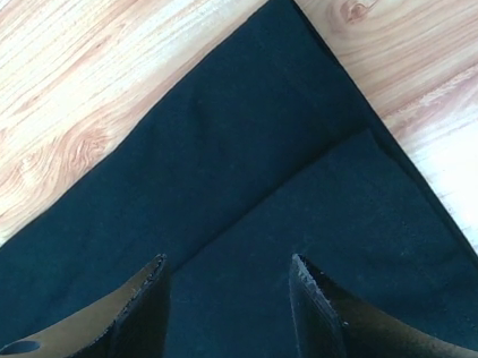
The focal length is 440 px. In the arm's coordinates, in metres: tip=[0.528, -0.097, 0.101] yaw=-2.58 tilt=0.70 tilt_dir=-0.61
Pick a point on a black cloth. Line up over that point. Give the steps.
Black cloth: at (265, 161)
Going straight down, the gripper lands at: (278, 215)
Offset right in the image ~ -0.007 m
Offset up in the image ~ 0.026 m
Image right, in the arm's axes = (cos(yaw), sin(yaw)) = (cos(-2.58), sin(-2.58)) = (-0.846, -0.533)
Image up, in the arm's axes = (-sin(yaw), cos(yaw)) = (0.533, -0.846)
Move = offset right * image right + offset up * image up = -0.007 * (-0.846, -0.533) + 0.026 * (0.533, -0.846) = (0.020, -0.018) m
Target = tip + move = (0.528, -0.097) + (0.020, -0.018) = (0.548, -0.115) m
Length of the move = sqrt(0.020**2 + (-0.018)**2) = 0.027 m
Lined up to begin with (within 0.02 m)? 0.027 >= 0.02, so no
